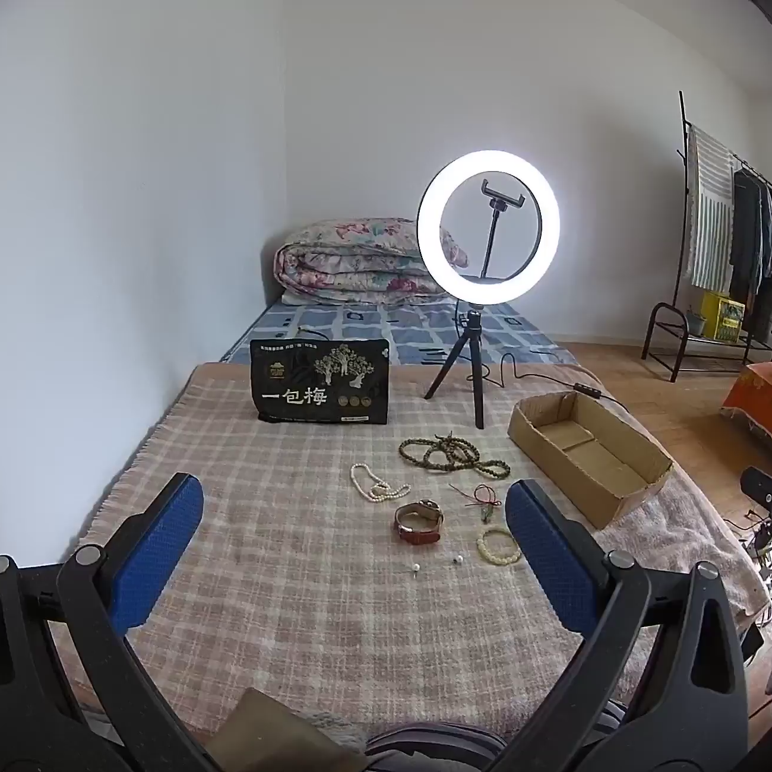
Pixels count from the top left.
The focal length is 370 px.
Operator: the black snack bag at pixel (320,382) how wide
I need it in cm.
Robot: 14.2
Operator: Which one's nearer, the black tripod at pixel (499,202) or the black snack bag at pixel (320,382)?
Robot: black tripod
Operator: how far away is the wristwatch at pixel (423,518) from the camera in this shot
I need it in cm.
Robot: 43.0
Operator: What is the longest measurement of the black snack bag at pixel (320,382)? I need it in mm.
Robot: 234
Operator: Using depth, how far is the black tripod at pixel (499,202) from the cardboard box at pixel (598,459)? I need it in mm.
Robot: 444
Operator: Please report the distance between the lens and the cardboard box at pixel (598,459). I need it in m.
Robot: 0.491
